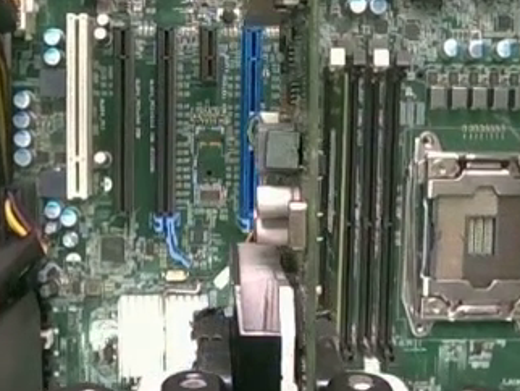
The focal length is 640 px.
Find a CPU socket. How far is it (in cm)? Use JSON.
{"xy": [480, 207], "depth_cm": 31.4}
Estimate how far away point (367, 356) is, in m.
0.31
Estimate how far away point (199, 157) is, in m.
0.31
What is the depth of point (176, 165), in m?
0.31
